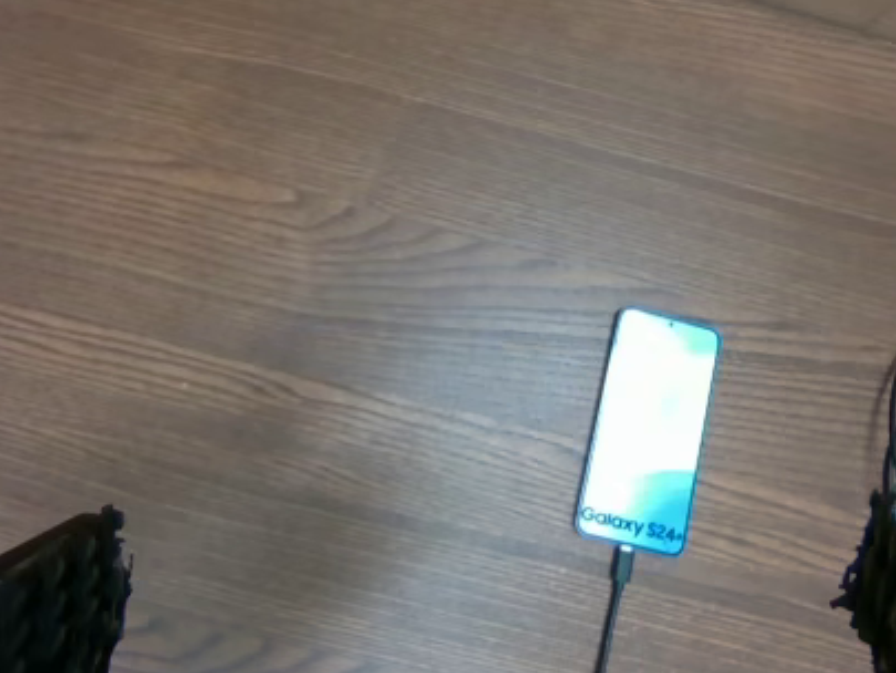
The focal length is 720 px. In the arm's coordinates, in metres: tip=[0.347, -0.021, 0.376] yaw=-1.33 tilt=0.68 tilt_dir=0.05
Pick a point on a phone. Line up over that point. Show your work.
Phone: at (667, 348)
Spot straight below the gripper: (374, 476)
Offset right in the image ≈ 0.199 m
Offset up in the image ≈ 0.087 m
Image right, in the arm's axes = (cos(yaw), sin(yaw)) = (cos(-1.33), sin(-1.33)) = (0.238, -0.971)
Image up, in the arm's axes = (-sin(yaw), cos(yaw)) = (0.971, 0.238)
Move = offset right × image right + offset up × image up = 0.199 × (0.238, -0.971) + 0.087 × (0.971, 0.238) = (0.132, -0.173) m
Goal = tip + move = (0.347, -0.021) + (0.132, -0.173) = (0.479, -0.194) m
Distance to move = √(0.132² + (-0.173)²) = 0.218 m
Lined up before moving (within 0.02 m)? 0.218 ≥ 0.02, so no
